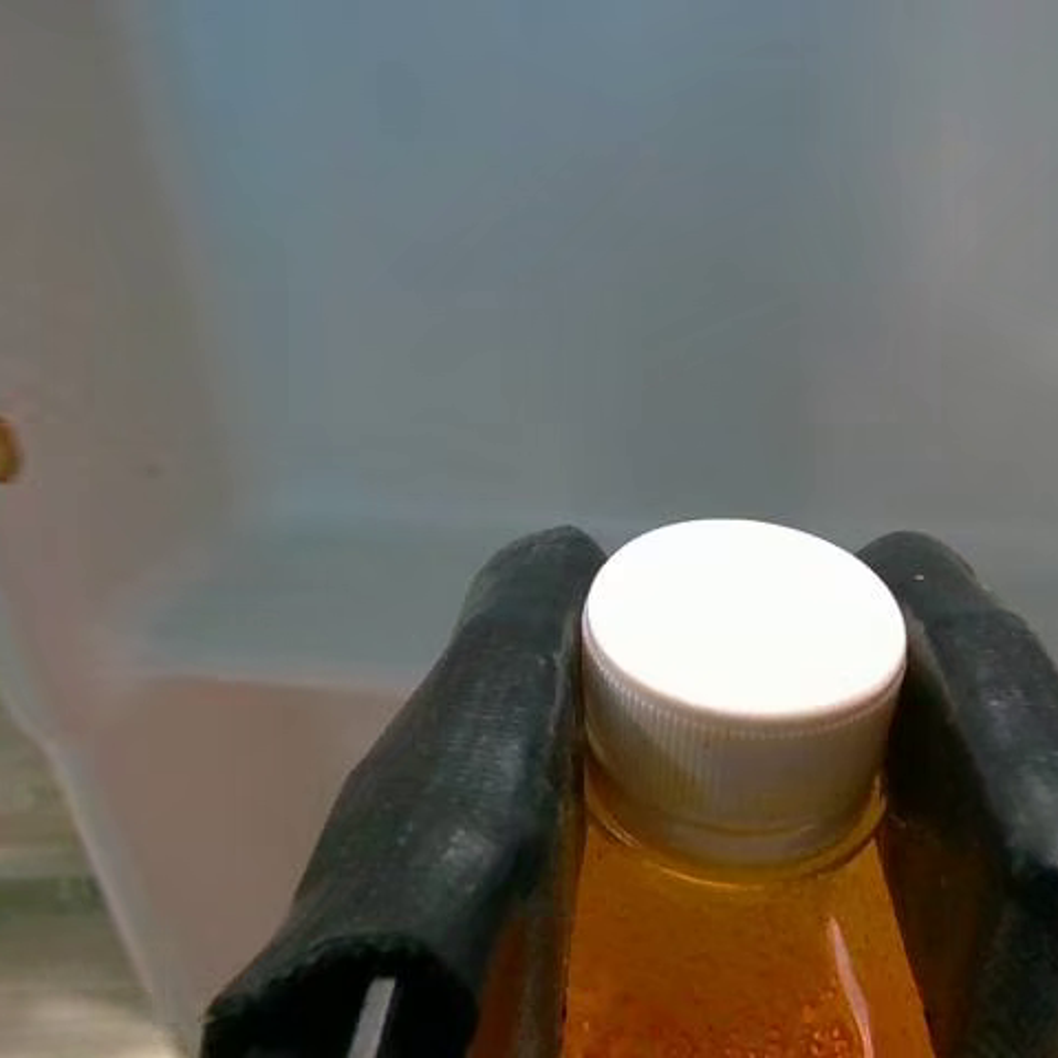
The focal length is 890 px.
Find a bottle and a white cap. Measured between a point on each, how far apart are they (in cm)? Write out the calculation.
Bottle: pixel (735, 931), depth ≈ 7.7 cm
White cap: pixel (743, 644), depth ≈ 7.3 cm
Offset in the image plane ≈ 2.6 cm
Depth offset = 7.7 - 7.3 = 0.4 cm
Total distance = √(offset in the image plane² + depth offset²) = √(2.6² + 0.4²) = 2.6 cm
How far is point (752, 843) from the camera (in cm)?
7.3
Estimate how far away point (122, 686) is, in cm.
22.4
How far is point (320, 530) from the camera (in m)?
0.241
